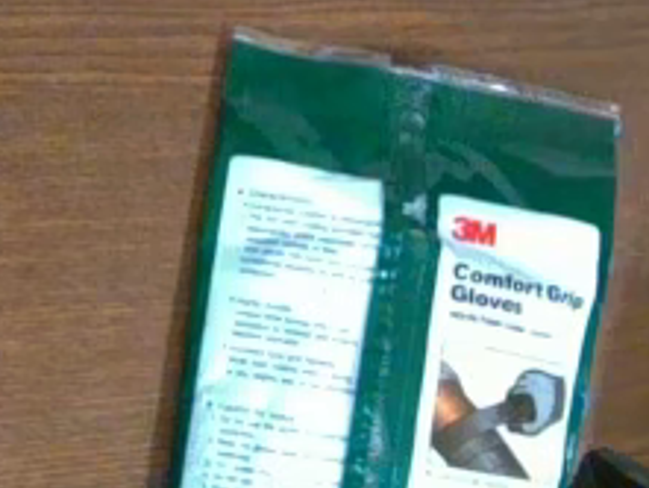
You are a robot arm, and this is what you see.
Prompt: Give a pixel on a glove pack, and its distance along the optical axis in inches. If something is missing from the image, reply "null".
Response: (392, 413), 12.6 inches

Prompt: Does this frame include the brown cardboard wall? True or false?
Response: false

